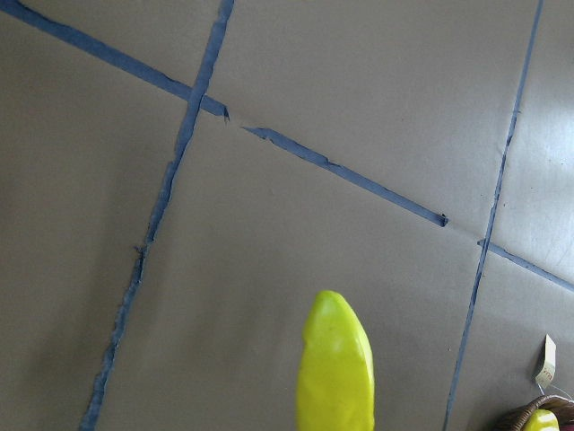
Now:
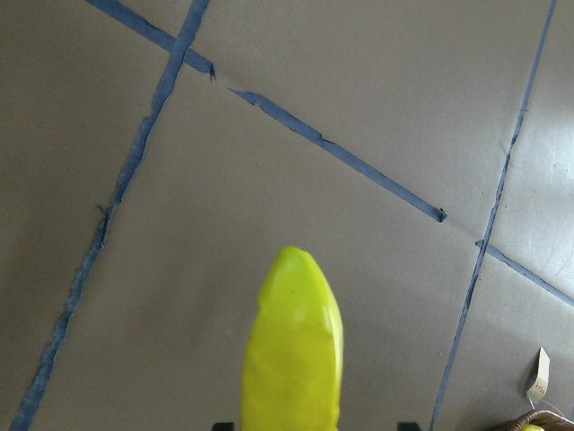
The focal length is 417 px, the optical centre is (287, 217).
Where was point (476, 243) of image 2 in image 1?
[478, 243]
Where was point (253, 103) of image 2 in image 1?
[264, 138]
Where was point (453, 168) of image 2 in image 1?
[452, 175]
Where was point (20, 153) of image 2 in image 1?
[64, 208]
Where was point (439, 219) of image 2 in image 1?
[442, 224]
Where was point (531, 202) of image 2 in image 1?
[529, 198]
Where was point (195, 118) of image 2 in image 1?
[214, 157]
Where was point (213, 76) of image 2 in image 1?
[227, 118]
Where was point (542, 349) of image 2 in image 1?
[547, 336]
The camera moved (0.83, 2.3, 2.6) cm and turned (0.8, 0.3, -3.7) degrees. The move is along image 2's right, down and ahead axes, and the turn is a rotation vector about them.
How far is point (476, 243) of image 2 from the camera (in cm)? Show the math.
Same point in image 1: (478, 243)
Lens distortion: small
Corrected for the turn = (478, 243) rotated by (-0.8, -0.3, 3.7) degrees = (473, 261)
Parallax in y = 261 - 243 = 18 px
Pixels from centre = 261 - 217 = 44 px
Depth = (focal length * move down - pixels from centre * move ahead) / parallax = (417 * 2.3 - 44 * 2.6) / 18 = (959.1 - 114.4) / 18 = 844.7 / 18 = 46.9 cm
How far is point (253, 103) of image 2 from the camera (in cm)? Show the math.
Same point in image 1: (264, 138)
Lens distortion: small
Corrected for the turn = (264, 138) rotated by (-0.8, -0.3, 3.7) degrees = (267, 143)
Parallax in y = 143 - 103 = 40 px
Pixels from centre = 143 - 217 = -74 px
Depth = (focal length * move down - pixels from centre * move ahead) / parallax = (417 * 2.3 - (-74) * 2.6) / 40 = (959.1 - (-192.4)) / 40 = 1151.5 / 40 = 28.8 cm
